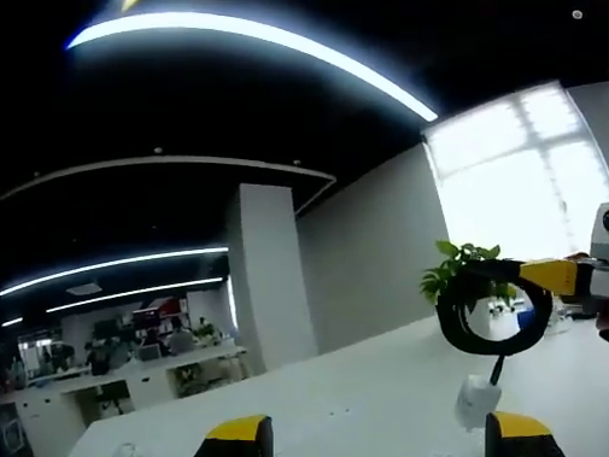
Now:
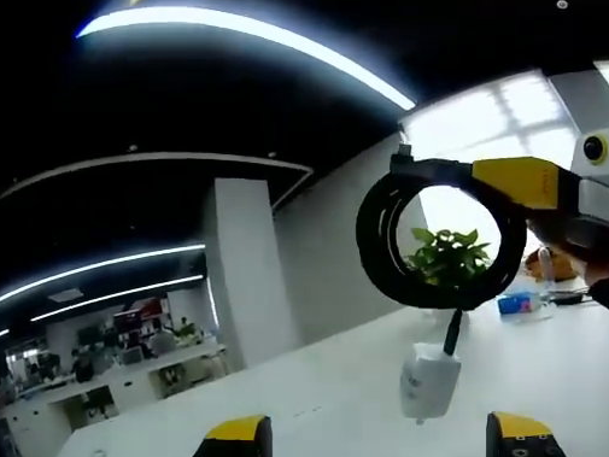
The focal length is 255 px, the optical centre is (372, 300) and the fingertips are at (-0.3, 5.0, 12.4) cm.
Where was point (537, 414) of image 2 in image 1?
[537, 413]
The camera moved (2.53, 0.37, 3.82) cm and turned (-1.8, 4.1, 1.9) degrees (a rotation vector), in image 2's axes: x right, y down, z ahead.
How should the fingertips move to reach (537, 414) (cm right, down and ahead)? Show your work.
In image 1: (537, 413)
Lens distortion: too large to triangulate
Estimated depth ≈ 24.6 cm
Right of the camera ≈ 20.7 cm
Down from the camera ≈ 14.2 cm
From the fingertips = (right, down, depth) - fingertips = (20.7, 14.2, 24.6) - (-0.3, 5.0, 12.4) = (21.0, 9.2, 12.2) cm
Between the fingers? no
